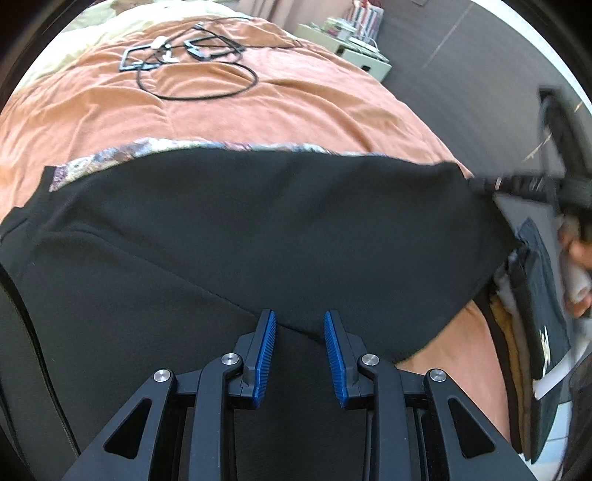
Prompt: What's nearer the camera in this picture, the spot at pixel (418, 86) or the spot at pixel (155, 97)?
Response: The nearer one is the spot at pixel (155, 97).

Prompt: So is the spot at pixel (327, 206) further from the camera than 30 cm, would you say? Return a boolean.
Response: false

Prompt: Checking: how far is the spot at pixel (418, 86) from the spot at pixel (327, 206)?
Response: Around 123.7 cm.

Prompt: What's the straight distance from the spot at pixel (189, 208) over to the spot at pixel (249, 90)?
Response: Around 18.0 cm.

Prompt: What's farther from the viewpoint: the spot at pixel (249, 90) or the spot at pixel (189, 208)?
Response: the spot at pixel (249, 90)

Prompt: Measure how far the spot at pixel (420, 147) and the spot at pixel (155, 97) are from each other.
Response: Close to 34.9 cm.

